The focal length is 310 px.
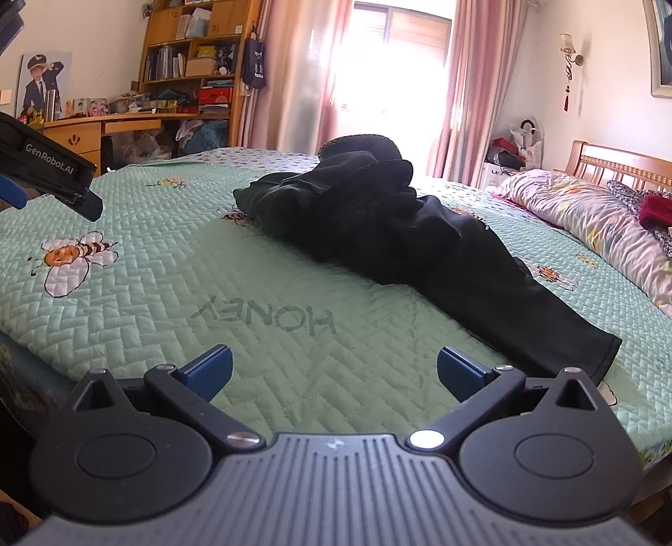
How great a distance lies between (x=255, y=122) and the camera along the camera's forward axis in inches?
92.05

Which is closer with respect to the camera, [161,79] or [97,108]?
[97,108]

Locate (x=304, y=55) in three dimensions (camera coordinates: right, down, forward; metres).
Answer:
(-0.270, -1.824, 2.138)

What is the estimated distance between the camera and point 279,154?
1.612m

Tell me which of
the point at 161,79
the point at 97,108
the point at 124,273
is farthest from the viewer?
the point at 161,79

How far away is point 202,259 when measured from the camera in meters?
0.367

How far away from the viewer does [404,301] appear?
0.344m

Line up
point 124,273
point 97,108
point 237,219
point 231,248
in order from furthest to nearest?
point 97,108 > point 237,219 > point 231,248 > point 124,273

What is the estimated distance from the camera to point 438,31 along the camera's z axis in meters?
2.509

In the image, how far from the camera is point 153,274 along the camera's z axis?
1.037 ft

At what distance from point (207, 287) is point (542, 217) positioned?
1.388m

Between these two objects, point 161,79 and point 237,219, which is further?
point 161,79

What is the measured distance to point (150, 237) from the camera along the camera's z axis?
1.342 ft

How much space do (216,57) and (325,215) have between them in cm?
254.7

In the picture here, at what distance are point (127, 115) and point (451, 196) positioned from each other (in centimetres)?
181.9

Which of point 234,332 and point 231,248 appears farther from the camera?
point 231,248

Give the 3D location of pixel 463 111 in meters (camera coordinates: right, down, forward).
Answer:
(1.074, -1.392, 2.256)

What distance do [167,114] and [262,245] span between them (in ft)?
6.737

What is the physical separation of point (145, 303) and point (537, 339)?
401 millimetres

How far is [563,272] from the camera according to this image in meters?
0.552

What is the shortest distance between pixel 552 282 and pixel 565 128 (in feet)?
7.157

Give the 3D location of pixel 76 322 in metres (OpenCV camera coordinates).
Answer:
(-0.242, 0.044, 0.214)

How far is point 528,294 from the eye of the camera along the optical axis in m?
0.364
